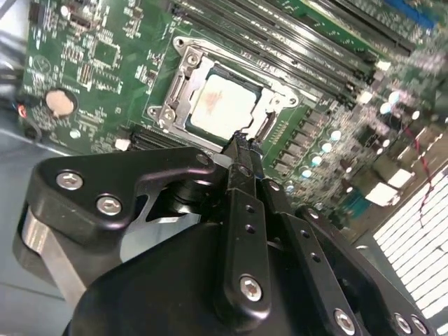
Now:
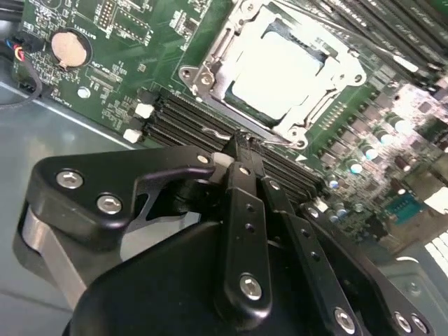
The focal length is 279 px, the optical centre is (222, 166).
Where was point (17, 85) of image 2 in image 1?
[23, 133]
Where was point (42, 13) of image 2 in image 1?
[37, 78]
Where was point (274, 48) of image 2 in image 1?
[217, 86]
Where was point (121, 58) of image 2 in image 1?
[101, 105]
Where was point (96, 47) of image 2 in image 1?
[80, 99]
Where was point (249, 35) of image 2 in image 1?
[197, 78]
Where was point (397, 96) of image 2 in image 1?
[329, 111]
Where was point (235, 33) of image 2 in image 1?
[186, 77]
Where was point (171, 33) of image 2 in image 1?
[137, 83]
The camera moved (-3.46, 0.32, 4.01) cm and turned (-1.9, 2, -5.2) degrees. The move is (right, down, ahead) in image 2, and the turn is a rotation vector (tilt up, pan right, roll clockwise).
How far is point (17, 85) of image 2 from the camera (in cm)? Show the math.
Same point in image 1: (23, 133)
Lens distortion: small
With the camera's turn undone = (23, 133) rotated by (1.9, -2, 5.2) degrees = (11, 104)
Parallax in y = 104 - 85 = 19 px
Pixels from centre = 104 - 166 = -62 px
Depth = (focal length * move down - pixels from centre * move ahead) / parallax = (279 * 0.32 - (-62) * 4.01) / 19 = (89.28 - (-248.62)) / 19 = 337.9 / 19 = 17.8 cm
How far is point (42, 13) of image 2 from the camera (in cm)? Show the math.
Same point in image 1: (37, 78)
Lens distortion: small
With the camera's turn undone = (37, 78) rotated by (1.9, -2, 5.2) degrees = (30, 48)
Parallax in y = 48 - 13 = 35 px
Pixels from centre = 48 - 166 = -118 px
Depth = (focal length * move down - pixels from centre * move ahead) / parallax = (279 * 0.32 - (-118) * 4.01) / 35 = (89.28 - (-473.18)) / 35 = 562.46 / 35 = 16.1 cm
